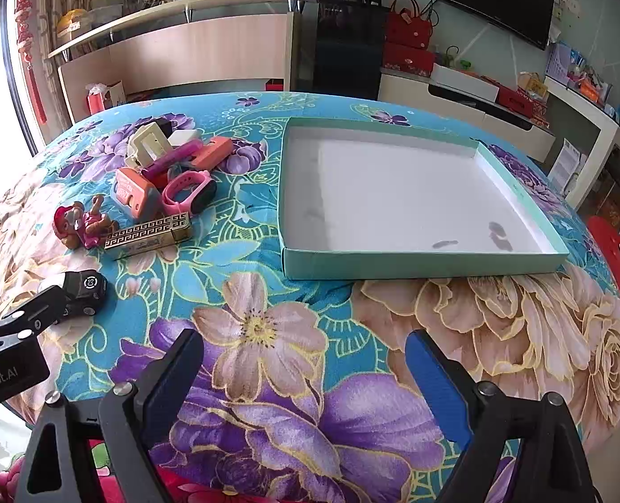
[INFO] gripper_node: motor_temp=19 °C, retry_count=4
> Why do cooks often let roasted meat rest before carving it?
So it keeps more of its juices
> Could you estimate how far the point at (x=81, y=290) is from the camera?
Its depth is about 14.7 centimeters.
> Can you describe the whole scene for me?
A table with a colourful cloth has an open, empty shallow box on it and a pile of small items to the left, including some pink and orange ones. Dark gripper parts reach in from the bottom and left edges. Behind the table are pale furniture, some red bags and part of a dark screen.
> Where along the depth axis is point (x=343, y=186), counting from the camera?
It's about 26.4 centimeters away.
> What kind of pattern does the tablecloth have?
Large flowers and leaves
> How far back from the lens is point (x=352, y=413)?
Roughly 13.0 centimeters from the viewpoint.
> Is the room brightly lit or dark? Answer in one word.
Bright
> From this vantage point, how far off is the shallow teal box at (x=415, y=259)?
Depth: 17.6 centimeters.
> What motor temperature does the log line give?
19 °C
